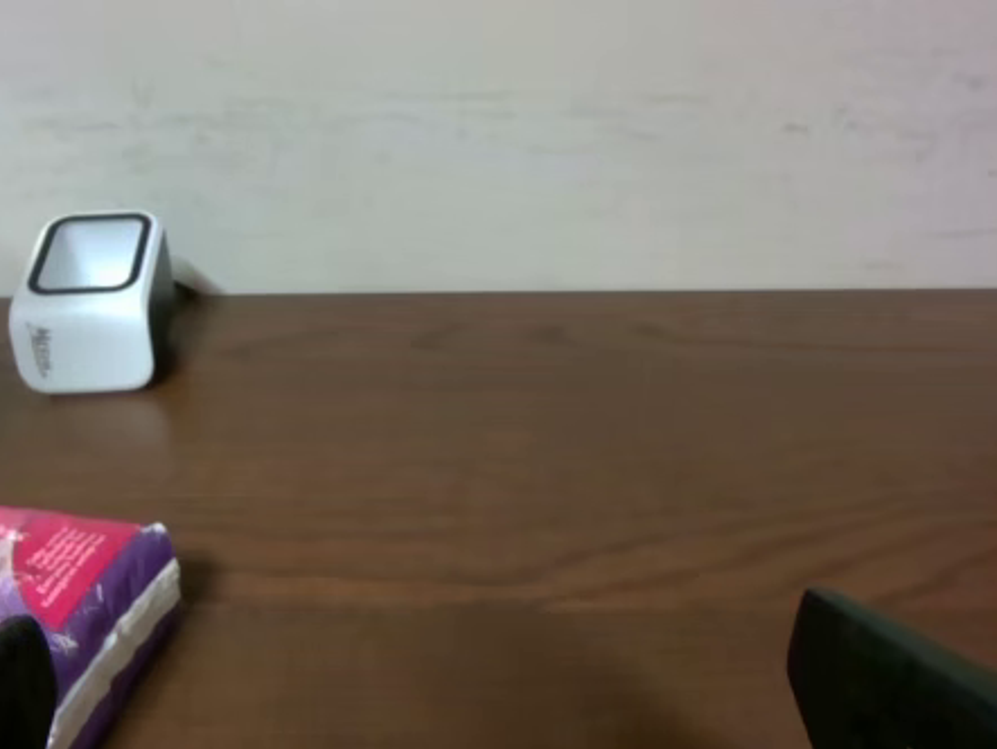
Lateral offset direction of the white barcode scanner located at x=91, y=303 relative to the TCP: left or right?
left
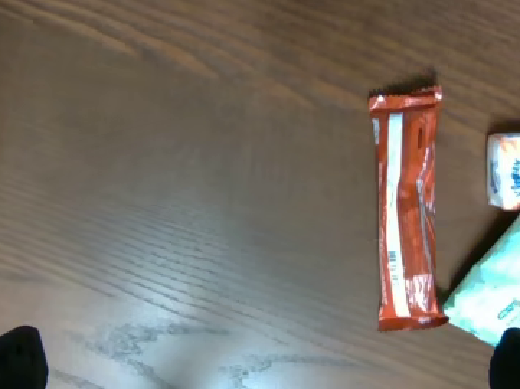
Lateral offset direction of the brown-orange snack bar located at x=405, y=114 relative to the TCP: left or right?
right
